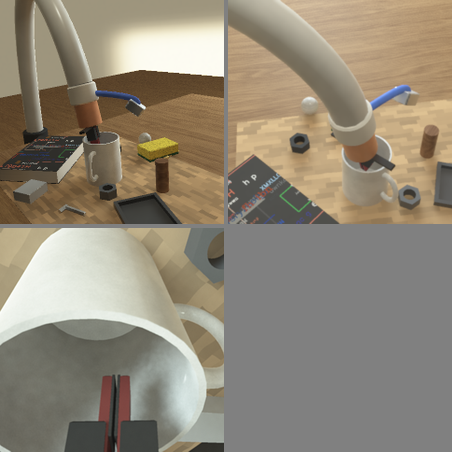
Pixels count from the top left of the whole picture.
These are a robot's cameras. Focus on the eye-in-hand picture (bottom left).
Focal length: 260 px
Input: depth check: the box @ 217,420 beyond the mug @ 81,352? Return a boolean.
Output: True
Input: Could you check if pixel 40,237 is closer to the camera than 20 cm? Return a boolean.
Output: True
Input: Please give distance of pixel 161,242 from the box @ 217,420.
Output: I'd say 181 mm.
